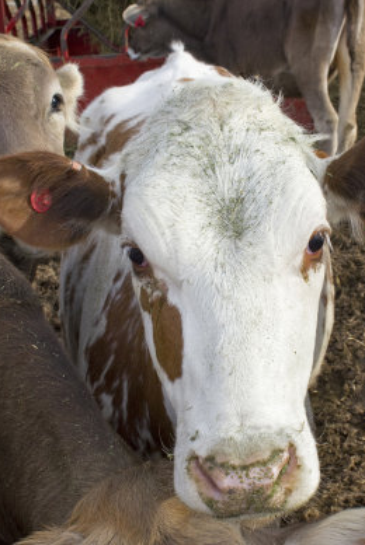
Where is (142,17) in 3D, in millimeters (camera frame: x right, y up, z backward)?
(-430, 2758, -9364)

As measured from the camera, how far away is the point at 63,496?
2.03 m

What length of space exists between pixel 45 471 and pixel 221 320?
58cm

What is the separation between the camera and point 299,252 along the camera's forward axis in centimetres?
214

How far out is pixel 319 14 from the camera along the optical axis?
801 cm

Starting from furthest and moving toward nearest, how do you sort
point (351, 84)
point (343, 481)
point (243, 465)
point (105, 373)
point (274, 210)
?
point (351, 84)
point (343, 481)
point (105, 373)
point (274, 210)
point (243, 465)

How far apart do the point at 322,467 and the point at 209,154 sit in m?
2.06

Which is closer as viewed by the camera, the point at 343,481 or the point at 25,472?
the point at 25,472

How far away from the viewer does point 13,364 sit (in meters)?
2.38

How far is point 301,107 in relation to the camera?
8.65 meters

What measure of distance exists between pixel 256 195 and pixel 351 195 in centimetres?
44

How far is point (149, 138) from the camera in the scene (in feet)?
8.35

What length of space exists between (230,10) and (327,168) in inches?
272

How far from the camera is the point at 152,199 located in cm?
221

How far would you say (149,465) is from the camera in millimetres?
1926

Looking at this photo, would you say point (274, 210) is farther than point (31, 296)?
No

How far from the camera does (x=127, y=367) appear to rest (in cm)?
301

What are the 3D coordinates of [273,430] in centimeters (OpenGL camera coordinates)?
(19, -34, -183)

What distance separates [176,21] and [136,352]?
7.06m

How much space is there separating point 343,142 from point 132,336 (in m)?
5.11

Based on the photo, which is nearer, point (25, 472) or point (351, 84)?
point (25, 472)

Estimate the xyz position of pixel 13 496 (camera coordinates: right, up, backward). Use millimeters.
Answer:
(-429, -571, -2210)

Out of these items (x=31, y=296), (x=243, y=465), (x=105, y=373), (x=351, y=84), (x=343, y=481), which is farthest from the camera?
(x=351, y=84)
